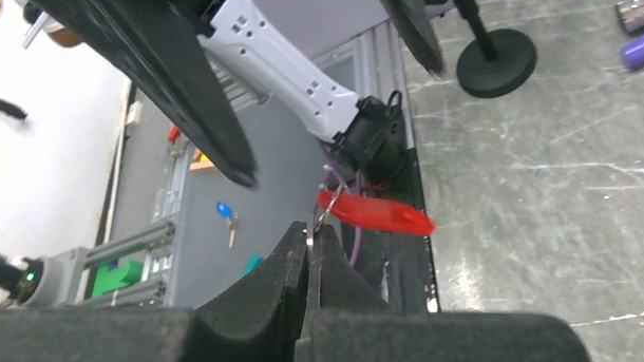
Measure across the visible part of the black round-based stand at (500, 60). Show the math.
Physical size ≈ 10.8 cm
Endpoints: (461, 86), (531, 42)
Size in the image = √((531 - 461)² + (86 - 42)²) = 83 px
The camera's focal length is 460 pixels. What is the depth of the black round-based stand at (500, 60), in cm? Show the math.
Depth = focal length × physical size / size in the image = 460 × 10.8 / 83 = 59.9 cm
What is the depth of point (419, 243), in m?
0.593
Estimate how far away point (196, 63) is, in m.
0.133
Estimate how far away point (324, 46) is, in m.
0.868
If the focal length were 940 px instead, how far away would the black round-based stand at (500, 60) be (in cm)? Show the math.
Depth = focal length × physical size / size in the image = 940 × 10.8 / 83 = 122.3 cm
